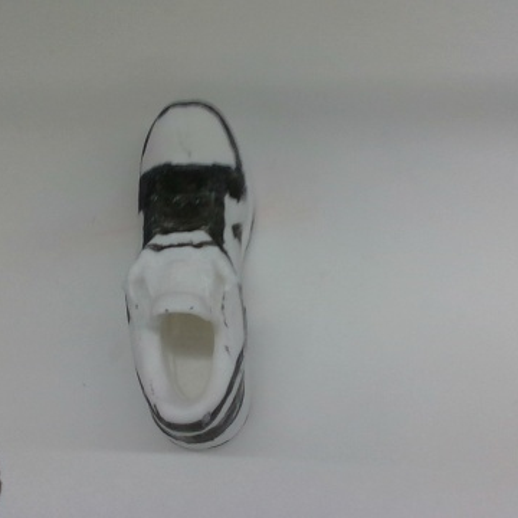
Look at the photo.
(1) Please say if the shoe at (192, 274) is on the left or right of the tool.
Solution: left
